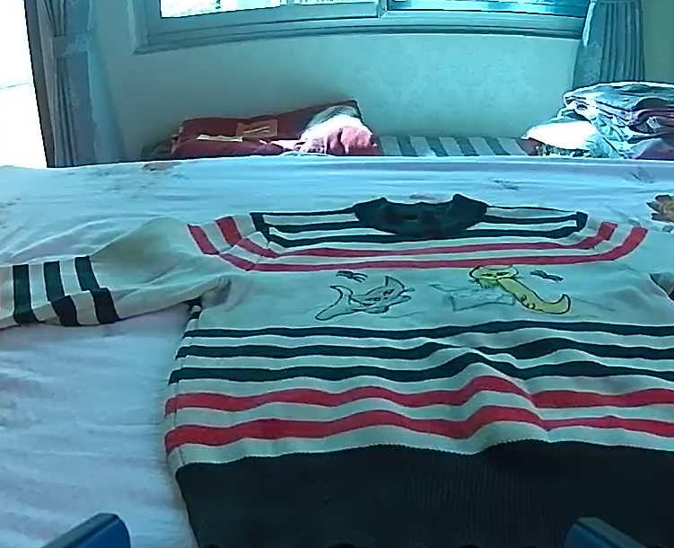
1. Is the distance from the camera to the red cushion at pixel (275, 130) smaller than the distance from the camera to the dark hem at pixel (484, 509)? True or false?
false
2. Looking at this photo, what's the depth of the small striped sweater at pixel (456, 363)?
0.51 metres
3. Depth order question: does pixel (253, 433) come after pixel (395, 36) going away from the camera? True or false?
false
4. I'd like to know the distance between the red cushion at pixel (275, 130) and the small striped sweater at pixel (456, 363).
1.78 metres
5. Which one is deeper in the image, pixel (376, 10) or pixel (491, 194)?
pixel (376, 10)
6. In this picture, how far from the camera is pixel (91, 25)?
2.20 metres
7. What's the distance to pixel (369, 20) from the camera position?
2.34 metres
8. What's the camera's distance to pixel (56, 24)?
2.12 metres
